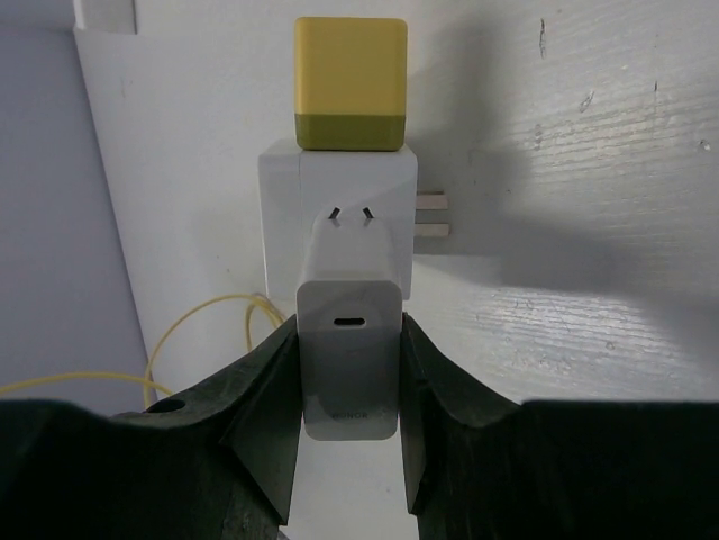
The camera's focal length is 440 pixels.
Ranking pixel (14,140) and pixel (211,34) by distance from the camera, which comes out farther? pixel (14,140)
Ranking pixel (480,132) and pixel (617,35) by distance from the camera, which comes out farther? pixel (480,132)
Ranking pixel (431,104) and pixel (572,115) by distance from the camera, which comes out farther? pixel (431,104)
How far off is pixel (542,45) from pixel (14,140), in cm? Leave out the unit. 86.8
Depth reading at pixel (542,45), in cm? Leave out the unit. 15.1
